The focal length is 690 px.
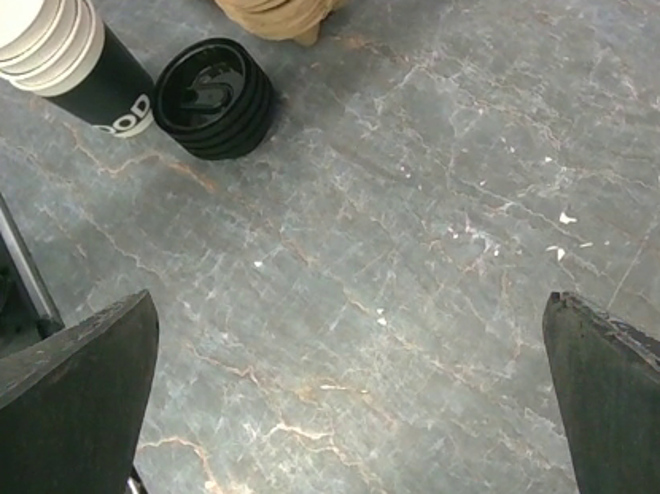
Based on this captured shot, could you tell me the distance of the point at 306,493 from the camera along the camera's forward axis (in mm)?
461

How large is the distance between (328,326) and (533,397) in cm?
14.9

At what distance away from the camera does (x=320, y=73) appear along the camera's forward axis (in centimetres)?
56.7

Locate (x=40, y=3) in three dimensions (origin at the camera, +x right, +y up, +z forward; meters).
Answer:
(-0.198, 0.167, 0.473)

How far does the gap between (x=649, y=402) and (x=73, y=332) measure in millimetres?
92

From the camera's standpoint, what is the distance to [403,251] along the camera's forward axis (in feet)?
1.613

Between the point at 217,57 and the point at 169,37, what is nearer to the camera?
the point at 217,57

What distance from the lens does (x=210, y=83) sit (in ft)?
1.823

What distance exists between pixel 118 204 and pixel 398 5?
29.0 centimetres

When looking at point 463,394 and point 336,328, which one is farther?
point 336,328

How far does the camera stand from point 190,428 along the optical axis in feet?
1.659

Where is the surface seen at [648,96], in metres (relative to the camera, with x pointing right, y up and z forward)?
(0.222, 0.105, 0.467)

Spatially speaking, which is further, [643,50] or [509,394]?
[643,50]

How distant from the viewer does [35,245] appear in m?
0.612

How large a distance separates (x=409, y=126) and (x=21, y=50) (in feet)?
0.925

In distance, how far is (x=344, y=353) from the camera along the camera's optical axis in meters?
0.483

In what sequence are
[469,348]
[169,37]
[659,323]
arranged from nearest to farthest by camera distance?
[659,323] < [469,348] < [169,37]

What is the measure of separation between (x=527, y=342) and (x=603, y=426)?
34.1 centimetres

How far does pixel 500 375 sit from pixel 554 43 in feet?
0.821

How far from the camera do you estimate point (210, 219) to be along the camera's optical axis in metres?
0.557

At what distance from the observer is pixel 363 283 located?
1.622 ft

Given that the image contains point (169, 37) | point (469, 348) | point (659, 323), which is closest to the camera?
point (659, 323)

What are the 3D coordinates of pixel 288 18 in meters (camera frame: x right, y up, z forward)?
(-0.031, 0.178, 0.529)
